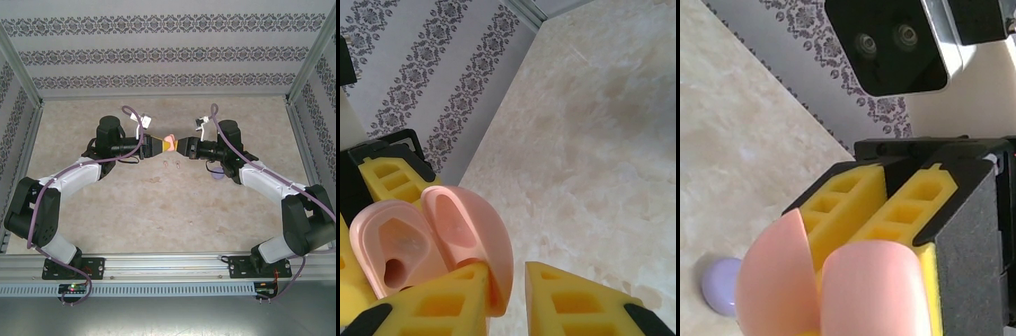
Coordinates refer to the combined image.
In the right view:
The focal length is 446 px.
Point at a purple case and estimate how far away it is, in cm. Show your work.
Pixel: (723, 284)
Edge pixels: (716, 311), (721, 258)
Apparent size = √((721 - 716)² + (311 - 258)²) = 53 px
Actual size ≈ 4.2 cm
Distance from the camera = focal length × actual size / apparent size = 446 × 4.2 / 53 = 35.3 cm
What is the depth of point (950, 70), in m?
0.146
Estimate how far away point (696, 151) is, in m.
0.438
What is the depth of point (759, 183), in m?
0.478
